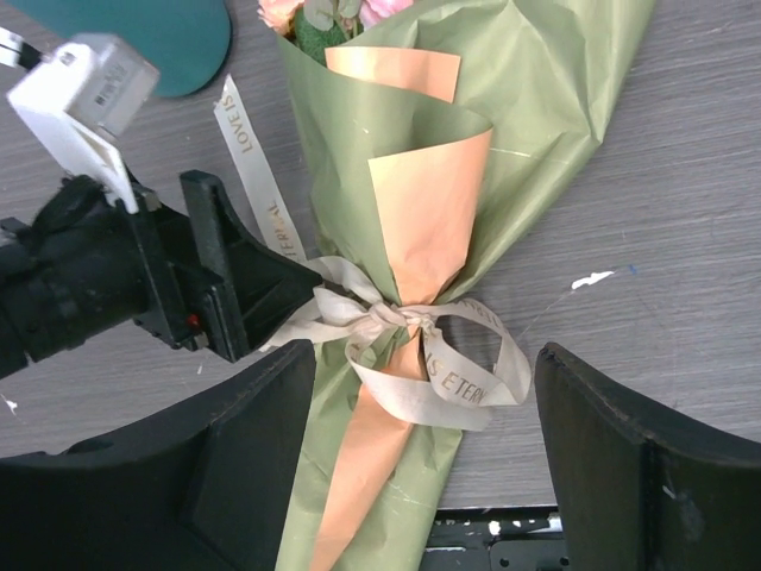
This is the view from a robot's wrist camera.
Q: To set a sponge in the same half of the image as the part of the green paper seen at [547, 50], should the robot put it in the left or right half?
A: Right
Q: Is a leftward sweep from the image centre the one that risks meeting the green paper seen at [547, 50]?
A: No
